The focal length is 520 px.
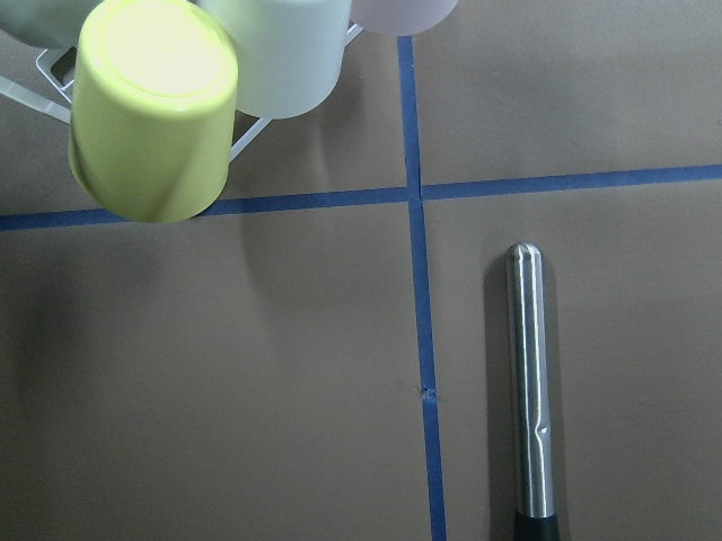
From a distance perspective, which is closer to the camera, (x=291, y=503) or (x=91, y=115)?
(x=91, y=115)

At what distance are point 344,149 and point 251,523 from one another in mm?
257

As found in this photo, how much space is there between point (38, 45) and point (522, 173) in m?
0.291

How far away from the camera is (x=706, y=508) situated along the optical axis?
351 millimetres

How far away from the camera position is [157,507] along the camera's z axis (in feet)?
1.151

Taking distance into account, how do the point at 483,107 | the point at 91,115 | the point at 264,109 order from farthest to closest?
the point at 483,107 → the point at 264,109 → the point at 91,115

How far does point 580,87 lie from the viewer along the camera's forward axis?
34.5 cm

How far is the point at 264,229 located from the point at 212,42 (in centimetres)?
15.4

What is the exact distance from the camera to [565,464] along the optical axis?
0.350 metres

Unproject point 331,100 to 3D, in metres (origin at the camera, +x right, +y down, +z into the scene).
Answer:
(-0.020, -0.114, 0.346)

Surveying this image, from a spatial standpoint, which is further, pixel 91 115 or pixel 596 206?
pixel 596 206

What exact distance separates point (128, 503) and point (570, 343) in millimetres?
314

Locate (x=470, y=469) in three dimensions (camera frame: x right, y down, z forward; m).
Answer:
(0.073, 0.131, 0.350)

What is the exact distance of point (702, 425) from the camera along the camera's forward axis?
1.147ft

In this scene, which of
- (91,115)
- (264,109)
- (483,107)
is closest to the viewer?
(91,115)

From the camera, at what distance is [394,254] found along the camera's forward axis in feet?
1.140

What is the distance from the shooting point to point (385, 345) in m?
0.349

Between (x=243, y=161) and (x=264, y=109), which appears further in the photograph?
(x=243, y=161)

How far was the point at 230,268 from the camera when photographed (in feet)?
1.140

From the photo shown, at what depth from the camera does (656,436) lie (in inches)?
13.78

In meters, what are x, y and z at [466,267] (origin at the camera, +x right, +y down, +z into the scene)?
(0.069, -0.004, 0.348)

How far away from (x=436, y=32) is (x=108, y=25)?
220mm

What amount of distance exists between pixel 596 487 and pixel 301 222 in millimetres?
265
